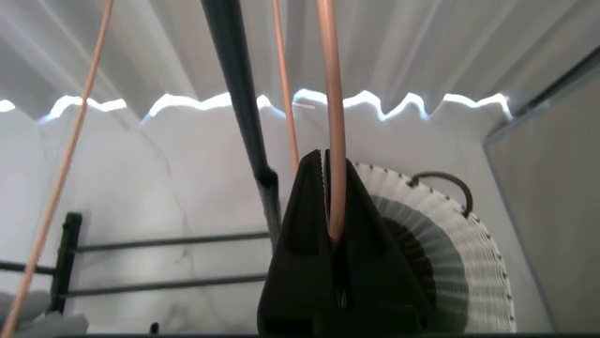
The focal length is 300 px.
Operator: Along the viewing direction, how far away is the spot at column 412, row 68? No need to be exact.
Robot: 109 cm.
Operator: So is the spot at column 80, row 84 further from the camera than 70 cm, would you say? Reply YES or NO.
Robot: YES.
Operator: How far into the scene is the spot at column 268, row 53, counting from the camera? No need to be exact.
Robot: 101 cm.
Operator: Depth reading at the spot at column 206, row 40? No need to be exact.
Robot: 97 cm.
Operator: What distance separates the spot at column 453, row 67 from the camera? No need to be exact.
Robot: 109 cm.
